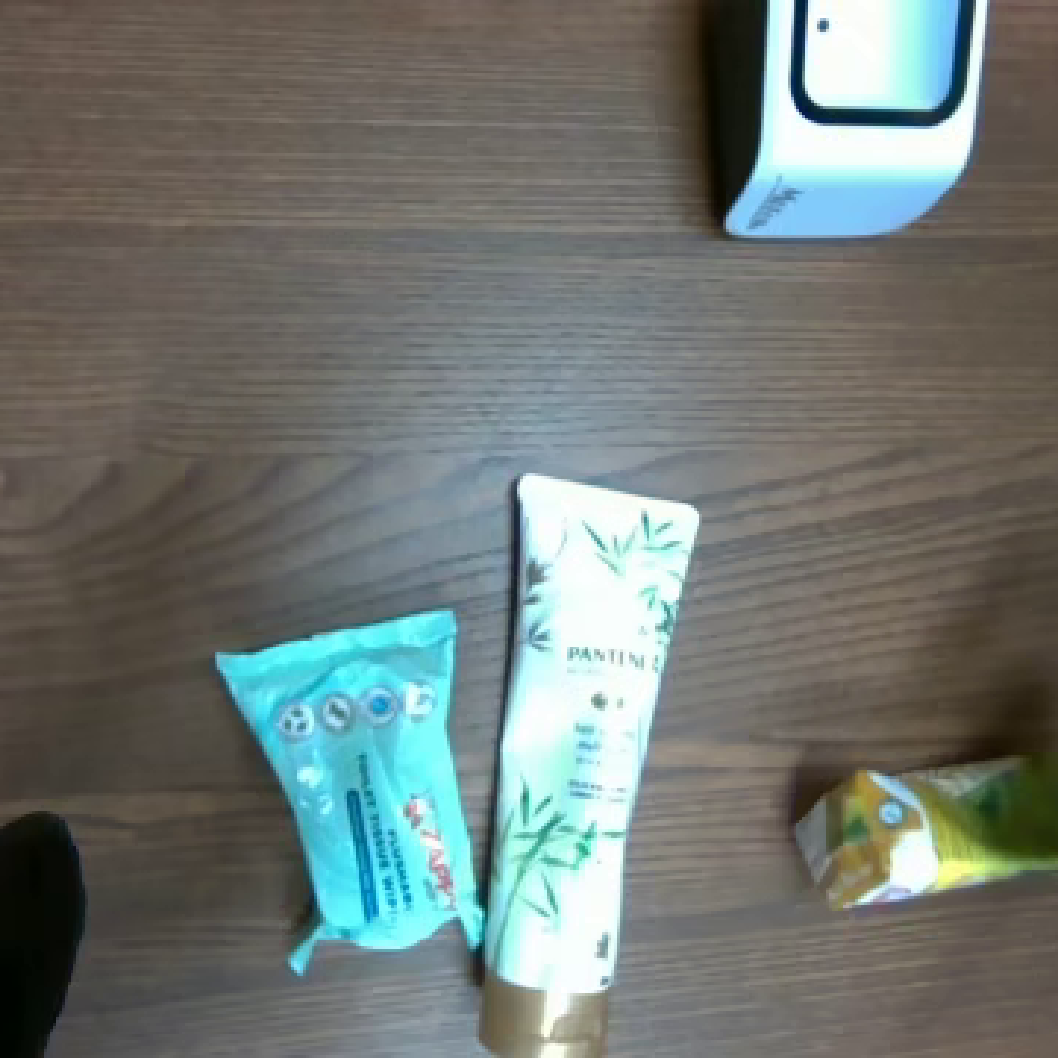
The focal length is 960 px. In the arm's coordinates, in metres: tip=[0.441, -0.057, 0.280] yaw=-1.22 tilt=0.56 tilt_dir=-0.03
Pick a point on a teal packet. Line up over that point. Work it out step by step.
Teal packet: pixel (342, 692)
Where the gripper would land: (397, 663)
Error right in the image ≈ -0.020 m
Error up in the image ≈ -0.010 m
Image right, in the arm's axes = (cos(yaw), sin(yaw)) = (cos(-1.22), sin(-1.22)) = (0.344, -0.939)
Image up, in the arm's axes = (-sin(yaw), cos(yaw)) = (0.939, 0.344)
Move = error right × image right + error up × image up = -0.020 × (0.344, -0.939) + (-0.010) × (0.939, 0.344) = (-0.016, 0.015) m
Goal = tip + move = (0.441, -0.057) + (-0.016, 0.015) = (0.425, -0.042) m
Distance to move = √((-0.016)² + 0.015²) = 0.022 m
Lined up before moving (within 0.02 m)? 0.022 ≥ 0.02, so no
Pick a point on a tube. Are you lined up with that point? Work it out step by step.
Tube: pixel (603, 539)
Where the gripper would land: (397, 663)
Error right in the image ≈ 0.079 m
Error up in the image ≈ 0.048 m
Image right, in the arm's axes = (cos(yaw), sin(yaw)) = (cos(-1.22), sin(-1.22)) = (0.344, -0.939)
Image up, in the arm's axes = (-sin(yaw), cos(yaw)) = (0.939, 0.344)
Move = error right × image right + error up × image up = 0.079 × (0.344, -0.939) + 0.048 × (0.939, 0.344) = (0.072, -0.058) m
Goal = tip + move = (0.441, -0.057) + (0.072, -0.058) = (0.513, -0.115) m
Distance to move = √(0.072² + (-0.058)²) = 0.092 m
Lined up (within 0.02 m)? 0.092 ≥ 0.02, so no
